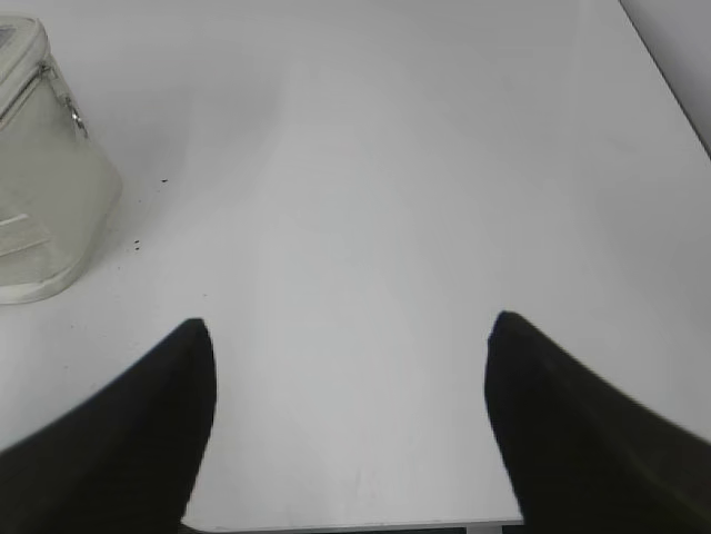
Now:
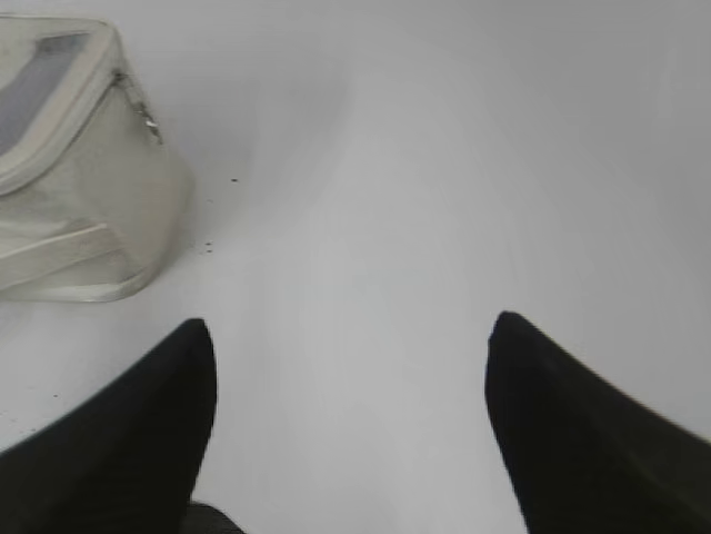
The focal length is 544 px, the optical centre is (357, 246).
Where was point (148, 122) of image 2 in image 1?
[74, 116]
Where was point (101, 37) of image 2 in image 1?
[27, 31]
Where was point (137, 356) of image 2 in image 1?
[61, 355]
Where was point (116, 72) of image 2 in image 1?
[40, 64]
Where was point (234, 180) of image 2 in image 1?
[165, 181]
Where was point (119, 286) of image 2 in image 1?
[41, 285]
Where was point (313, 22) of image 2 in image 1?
[243, 35]
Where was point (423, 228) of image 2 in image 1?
[352, 222]
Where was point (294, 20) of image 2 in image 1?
[224, 33]
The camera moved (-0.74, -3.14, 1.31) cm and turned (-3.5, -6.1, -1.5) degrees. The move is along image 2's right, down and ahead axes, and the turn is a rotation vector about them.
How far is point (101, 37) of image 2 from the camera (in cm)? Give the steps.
Same point in image 1: (27, 31)
Lens distortion: small
With the camera's turn undone = (27, 31) rotated by (3.5, 6.1, 1.5) degrees = (100, -3)
Parallax in y = -3 - 37 = -40 px
Pixels from centre = -3 - 246 = -249 px
Depth = (focal length · move down - pixels from centre · move ahead) / parallax = (544 · (-3.14) - (-249) · 1.31) / (-40) = (-1708.16 - (-326.19)) / (-40) = -1381.97 / (-40) = 34.5 cm
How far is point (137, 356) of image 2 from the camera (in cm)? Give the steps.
Same point in image 1: (61, 355)
Lens distortion: small
With the camera's turn undone = (61, 355) rotated by (3.5, 6.1, 1.5) degrees = (132, 310)
Parallax in y = 310 - 356 = -46 px
Pixels from centre = 310 - 246 = 64 px
Depth = (focal length · move down - pixels from centre · move ahead) / parallax = (544 · (-3.14) - 64 · 1.31) / (-46) = (-1708.16 - 83.84) / (-46) = -1792 / (-46) = 39.0 cm
